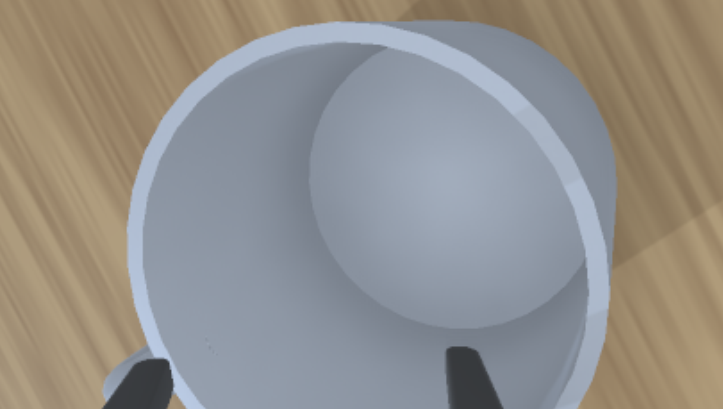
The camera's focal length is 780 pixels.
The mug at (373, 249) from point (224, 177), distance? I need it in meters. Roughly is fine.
roughly 0.06 m
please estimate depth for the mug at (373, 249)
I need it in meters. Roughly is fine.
roughly 0.20 m
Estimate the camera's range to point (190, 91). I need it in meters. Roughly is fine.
roughly 0.13 m
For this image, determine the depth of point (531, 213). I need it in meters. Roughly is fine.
roughly 0.19 m
